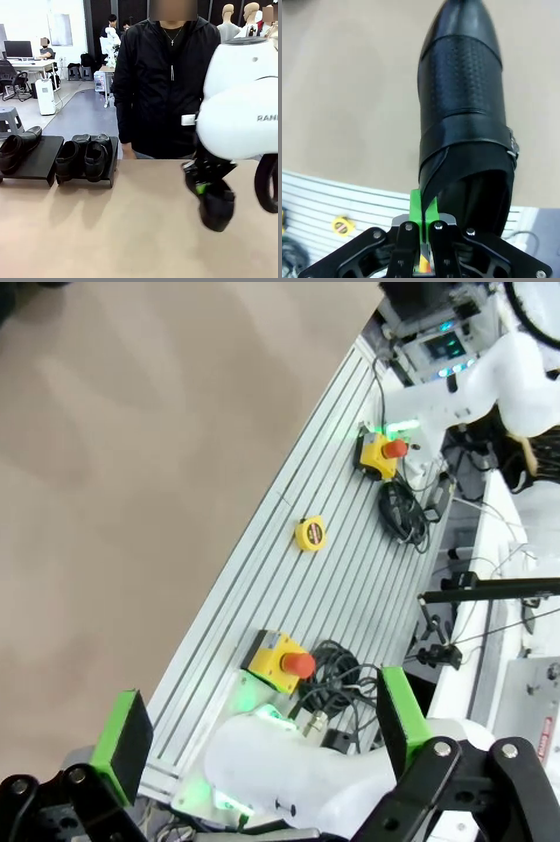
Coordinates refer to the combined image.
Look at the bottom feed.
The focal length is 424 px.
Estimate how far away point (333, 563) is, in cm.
80.5
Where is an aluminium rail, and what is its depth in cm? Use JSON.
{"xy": [346, 550], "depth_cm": 83.2}
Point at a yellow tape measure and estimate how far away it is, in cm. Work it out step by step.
Location: (309, 531)
Edges: (310, 517), (310, 550)
Span in pixels = 550 - 517 = 33 px
True span ~ 6.0 cm
Depth = focal length * true span / span in pixels = 424 * 6.0 / 33 = 77.1 cm
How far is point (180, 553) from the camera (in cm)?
44.5
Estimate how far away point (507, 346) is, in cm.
66.1
